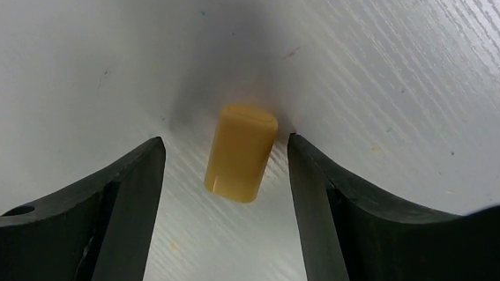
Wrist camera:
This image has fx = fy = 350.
Prompt: The gripper tips — how far from the orange cap @ (241, 151)?
Response: 13 mm.

